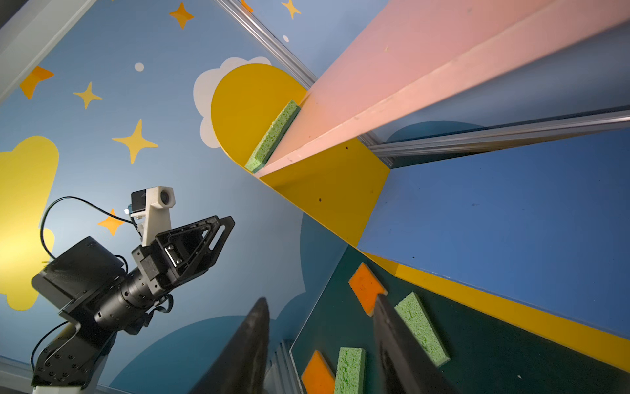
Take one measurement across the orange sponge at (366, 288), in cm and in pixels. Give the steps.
Actual size ≈ 7.0 cm
Opposite edges: (357, 296), (378, 280)
Size in the image = √((378 - 357)² + (296 - 280)²) = 26 px
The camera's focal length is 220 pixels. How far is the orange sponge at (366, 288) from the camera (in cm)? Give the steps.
Depth = focal length · actual size / size in the image = 220 · 7.0 / 26 = 59.2 cm
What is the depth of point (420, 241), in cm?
36.6
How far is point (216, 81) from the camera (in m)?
0.659
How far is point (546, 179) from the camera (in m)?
0.268
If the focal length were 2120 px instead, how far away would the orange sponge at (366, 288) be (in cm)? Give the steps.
Depth = focal length · actual size / size in the image = 2120 · 7.0 / 26 = 570.8 cm
